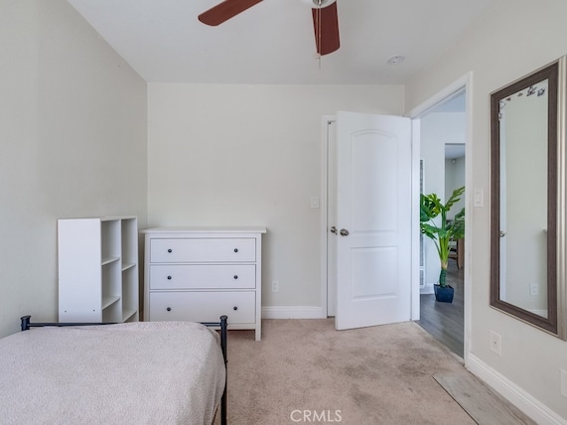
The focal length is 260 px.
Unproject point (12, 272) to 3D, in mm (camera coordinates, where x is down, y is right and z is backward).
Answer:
(300, -1355, -1240)

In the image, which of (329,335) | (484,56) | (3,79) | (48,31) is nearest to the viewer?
(3,79)

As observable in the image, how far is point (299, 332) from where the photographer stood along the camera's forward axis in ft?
8.09

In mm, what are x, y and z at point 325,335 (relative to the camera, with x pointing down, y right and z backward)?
(1122, 375, -2416)

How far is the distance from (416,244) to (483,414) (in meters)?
1.48

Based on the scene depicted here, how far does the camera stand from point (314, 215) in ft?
9.21

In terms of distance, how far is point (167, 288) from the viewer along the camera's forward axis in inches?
88.2

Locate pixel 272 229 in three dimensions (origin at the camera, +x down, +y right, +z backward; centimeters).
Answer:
(18, -12, -277)

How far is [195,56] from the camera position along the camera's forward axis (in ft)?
7.26

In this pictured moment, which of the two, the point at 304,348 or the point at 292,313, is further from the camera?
the point at 292,313

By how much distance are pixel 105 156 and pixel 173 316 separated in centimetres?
144

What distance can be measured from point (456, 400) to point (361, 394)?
0.55m

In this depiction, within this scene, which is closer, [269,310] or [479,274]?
[479,274]

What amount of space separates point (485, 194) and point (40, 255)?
277 centimetres

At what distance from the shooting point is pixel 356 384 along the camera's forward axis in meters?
1.74

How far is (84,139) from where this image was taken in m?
1.76

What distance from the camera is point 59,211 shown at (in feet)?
5.04

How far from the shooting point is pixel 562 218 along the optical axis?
136 cm

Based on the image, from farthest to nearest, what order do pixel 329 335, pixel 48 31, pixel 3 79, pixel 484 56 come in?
pixel 329 335
pixel 484 56
pixel 48 31
pixel 3 79

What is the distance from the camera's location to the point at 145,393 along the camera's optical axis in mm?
754

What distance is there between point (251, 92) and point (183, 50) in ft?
2.57

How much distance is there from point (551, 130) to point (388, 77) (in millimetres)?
1610

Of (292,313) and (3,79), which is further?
(292,313)
